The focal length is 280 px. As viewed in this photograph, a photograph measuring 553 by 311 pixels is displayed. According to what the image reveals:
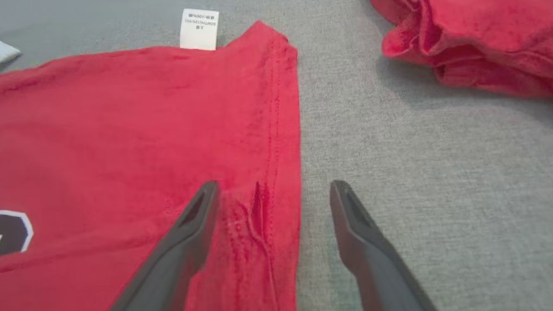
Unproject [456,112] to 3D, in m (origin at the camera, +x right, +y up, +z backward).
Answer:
(0.097, 0.023, -0.150)

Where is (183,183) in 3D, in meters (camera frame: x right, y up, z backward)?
(-0.049, -0.015, -0.143)

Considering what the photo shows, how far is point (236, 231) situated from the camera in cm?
11.6

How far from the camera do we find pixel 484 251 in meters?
0.111

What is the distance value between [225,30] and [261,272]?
0.193m

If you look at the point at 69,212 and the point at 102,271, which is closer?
the point at 102,271

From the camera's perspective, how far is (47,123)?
0.582ft

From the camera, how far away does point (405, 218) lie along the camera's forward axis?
0.122 m

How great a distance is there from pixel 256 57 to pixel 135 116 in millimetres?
86

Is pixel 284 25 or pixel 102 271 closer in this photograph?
pixel 102 271

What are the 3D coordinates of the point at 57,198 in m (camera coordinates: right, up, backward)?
(-0.119, -0.024, -0.145)

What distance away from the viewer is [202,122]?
165mm

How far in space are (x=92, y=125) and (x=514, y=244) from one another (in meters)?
0.231

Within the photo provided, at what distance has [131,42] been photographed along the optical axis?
9.36 inches

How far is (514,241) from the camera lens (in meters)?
0.113

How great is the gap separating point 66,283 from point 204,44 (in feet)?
0.533

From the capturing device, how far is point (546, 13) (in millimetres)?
118

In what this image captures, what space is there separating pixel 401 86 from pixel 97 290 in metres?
0.187

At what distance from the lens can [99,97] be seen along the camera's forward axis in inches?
7.43

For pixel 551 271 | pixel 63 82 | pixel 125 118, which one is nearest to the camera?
pixel 551 271

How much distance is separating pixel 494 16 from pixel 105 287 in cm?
20.6

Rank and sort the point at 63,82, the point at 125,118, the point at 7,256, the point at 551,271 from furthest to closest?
the point at 63,82 → the point at 125,118 → the point at 7,256 → the point at 551,271

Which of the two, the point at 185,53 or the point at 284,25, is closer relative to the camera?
the point at 185,53
